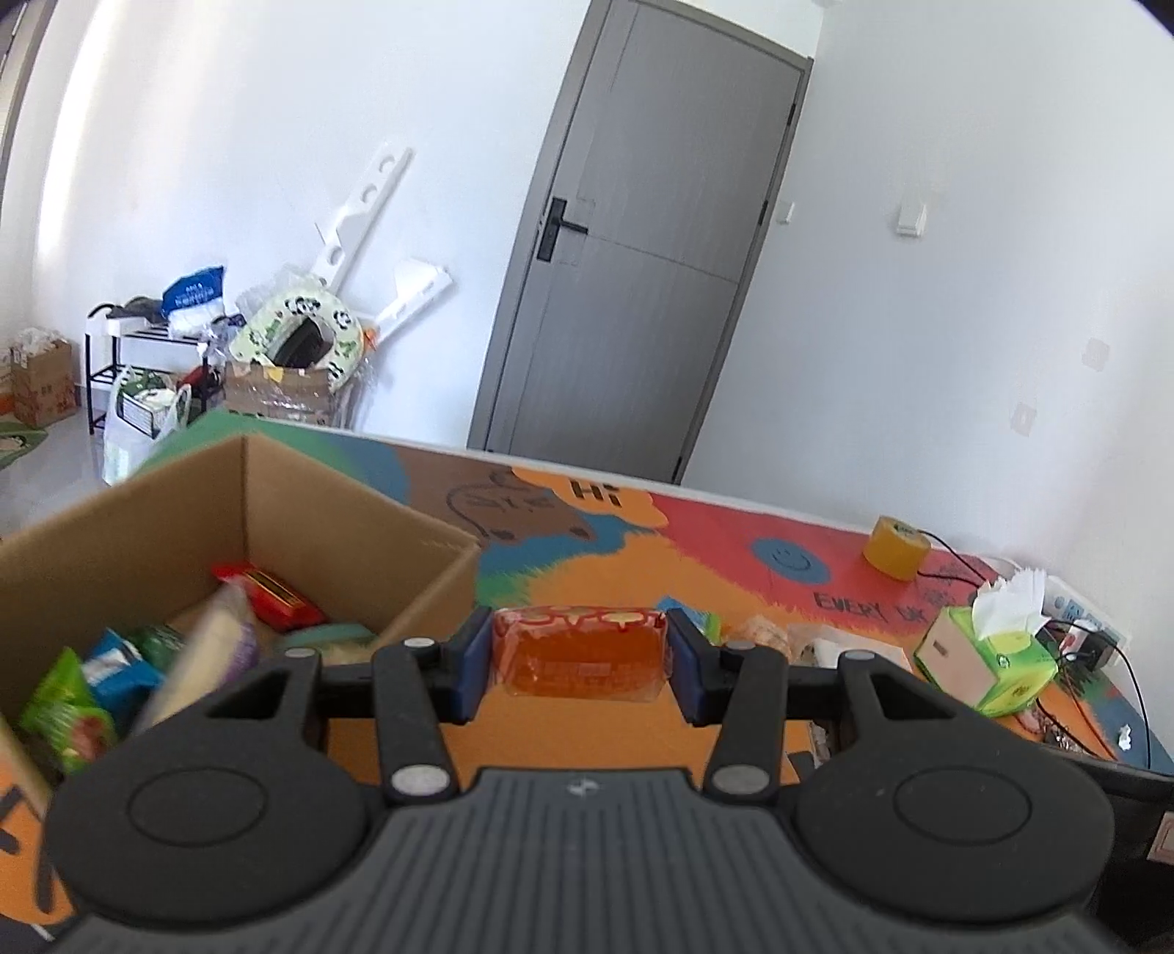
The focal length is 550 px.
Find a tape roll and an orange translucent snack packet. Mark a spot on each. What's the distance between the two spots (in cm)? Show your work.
Tape roll: at (899, 548), depth ≈ 56.9 cm
Orange translucent snack packet: at (548, 650), depth ≈ 13.0 cm
Offset in the image plane ≈ 38.5 cm
Depth offset = 56.9 - 13.0 = 43.9 cm
Total distance = sqrt(offset in the image plane^2 + depth offset^2) = sqrt(38.5^2 + 43.9^2) = 58.4 cm
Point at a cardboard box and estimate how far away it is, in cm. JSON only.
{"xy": [128, 558], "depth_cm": 18.6}
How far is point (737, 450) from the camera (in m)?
1.805
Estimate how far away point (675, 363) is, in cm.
199.6
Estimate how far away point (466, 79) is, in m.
1.411
